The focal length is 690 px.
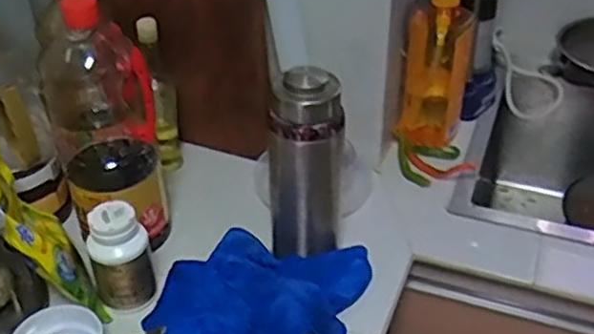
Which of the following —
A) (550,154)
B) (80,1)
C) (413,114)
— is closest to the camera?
(80,1)

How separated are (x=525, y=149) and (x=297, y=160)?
2.002ft

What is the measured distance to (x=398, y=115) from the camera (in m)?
0.972

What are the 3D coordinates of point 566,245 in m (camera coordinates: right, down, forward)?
(0.325, 0.095, 0.839)

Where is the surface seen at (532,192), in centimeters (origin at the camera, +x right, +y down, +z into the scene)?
(41.7, 4.5, 123.2)

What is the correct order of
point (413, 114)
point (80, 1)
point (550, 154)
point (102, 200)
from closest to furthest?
point (80, 1) → point (102, 200) → point (413, 114) → point (550, 154)

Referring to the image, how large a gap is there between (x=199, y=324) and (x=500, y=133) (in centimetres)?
67.3

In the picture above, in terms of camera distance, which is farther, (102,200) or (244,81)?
(244,81)

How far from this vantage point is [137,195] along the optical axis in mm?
775

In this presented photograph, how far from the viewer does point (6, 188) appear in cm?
71.4

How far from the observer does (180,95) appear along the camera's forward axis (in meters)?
0.909

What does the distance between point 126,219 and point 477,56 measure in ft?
1.953

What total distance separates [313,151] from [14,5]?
441 millimetres

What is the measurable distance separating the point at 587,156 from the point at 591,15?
0.786ft

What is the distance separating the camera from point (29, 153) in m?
0.788

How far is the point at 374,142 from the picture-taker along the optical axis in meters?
0.908

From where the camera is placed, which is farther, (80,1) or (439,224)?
(439,224)

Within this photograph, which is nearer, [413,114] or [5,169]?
[5,169]

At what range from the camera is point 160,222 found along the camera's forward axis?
0.807 m

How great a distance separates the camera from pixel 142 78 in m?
0.714

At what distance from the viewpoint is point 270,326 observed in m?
0.707

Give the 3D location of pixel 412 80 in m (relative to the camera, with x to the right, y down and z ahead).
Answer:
(0.159, -0.120, 0.963)

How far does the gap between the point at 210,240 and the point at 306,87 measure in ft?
1.327
